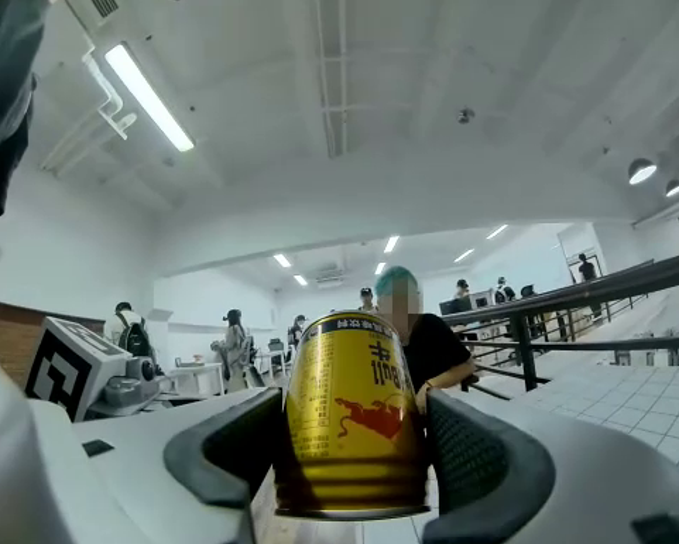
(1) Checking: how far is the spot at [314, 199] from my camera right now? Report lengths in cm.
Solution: That's 269.6 centimeters.
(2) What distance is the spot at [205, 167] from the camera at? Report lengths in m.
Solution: About 2.352 meters from the camera.
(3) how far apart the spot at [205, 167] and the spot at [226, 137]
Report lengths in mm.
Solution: I'd say 467 millimeters.
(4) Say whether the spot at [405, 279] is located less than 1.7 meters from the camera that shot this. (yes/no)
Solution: Yes
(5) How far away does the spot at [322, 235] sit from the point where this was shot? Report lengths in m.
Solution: Maybe 2.610 meters.
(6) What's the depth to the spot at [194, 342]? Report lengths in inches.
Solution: Around 129.4 inches.
